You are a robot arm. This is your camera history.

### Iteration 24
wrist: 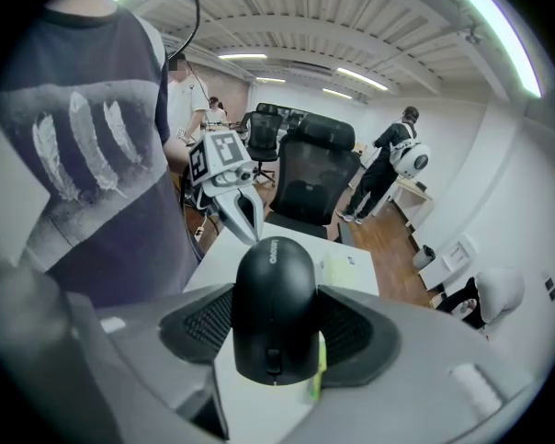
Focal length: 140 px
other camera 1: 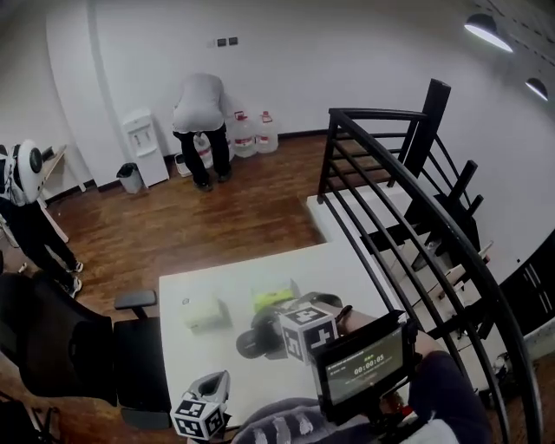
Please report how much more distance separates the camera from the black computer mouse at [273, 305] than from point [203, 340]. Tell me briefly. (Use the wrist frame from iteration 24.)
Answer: The gap is 0.1 feet.

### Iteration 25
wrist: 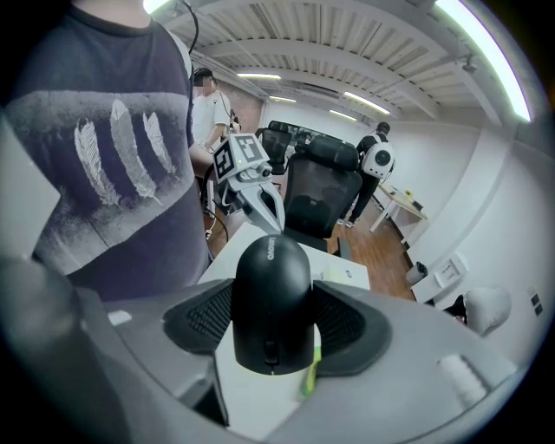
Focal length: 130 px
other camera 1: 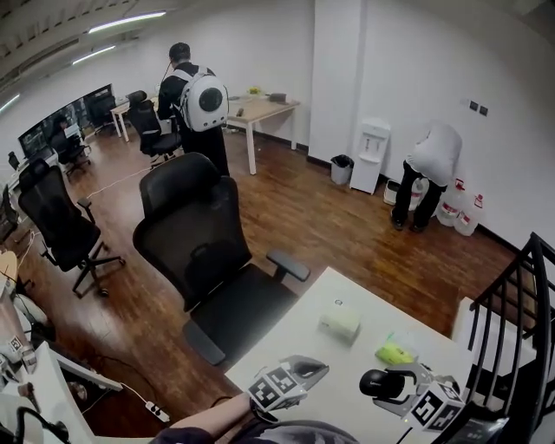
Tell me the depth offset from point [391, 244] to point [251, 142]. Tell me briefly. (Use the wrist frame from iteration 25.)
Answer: Depth difference is -5.8 feet.
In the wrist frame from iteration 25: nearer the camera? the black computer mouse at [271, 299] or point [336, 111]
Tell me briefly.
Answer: Going with the black computer mouse at [271, 299].
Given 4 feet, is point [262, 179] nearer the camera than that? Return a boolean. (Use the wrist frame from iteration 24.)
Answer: False
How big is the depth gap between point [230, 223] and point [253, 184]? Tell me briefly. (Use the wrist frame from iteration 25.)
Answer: 4.8 feet, approximately.
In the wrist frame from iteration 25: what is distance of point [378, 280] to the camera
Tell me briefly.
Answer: Roughly 4.5 feet.
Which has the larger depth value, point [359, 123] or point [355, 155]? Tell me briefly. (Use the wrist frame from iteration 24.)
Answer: It's point [359, 123].
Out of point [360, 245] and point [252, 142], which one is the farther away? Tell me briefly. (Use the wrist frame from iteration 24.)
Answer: Looks like point [252, 142].
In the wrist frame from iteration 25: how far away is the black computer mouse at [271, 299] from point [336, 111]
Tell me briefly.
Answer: That's roughly 18.9 feet.
